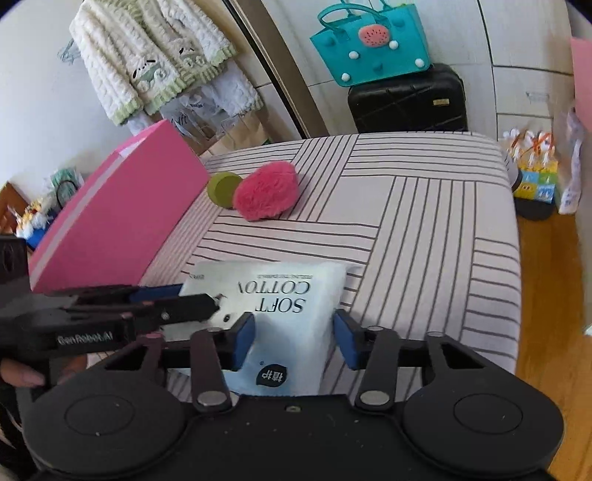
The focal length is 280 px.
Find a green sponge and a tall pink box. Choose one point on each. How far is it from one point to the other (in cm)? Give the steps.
Green sponge: at (222, 189), depth ≈ 27.1 cm
Tall pink box: at (111, 222), depth ≈ 25.4 cm
Difference in the image plane ≈ 13.1 cm
Depth difference = 27.1 - 25.4 = 1.7 cm
Distance = sqrt(difference in the image plane^2 + depth difference^2) = sqrt(13.1^2 + 1.7^2) = 13.2 cm
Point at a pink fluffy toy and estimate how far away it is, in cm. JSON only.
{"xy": [266, 192], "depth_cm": 22.8}
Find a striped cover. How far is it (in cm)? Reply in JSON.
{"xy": [426, 241], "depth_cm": 16.8}
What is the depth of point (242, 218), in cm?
27.2
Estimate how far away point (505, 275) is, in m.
0.129
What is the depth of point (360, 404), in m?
0.054
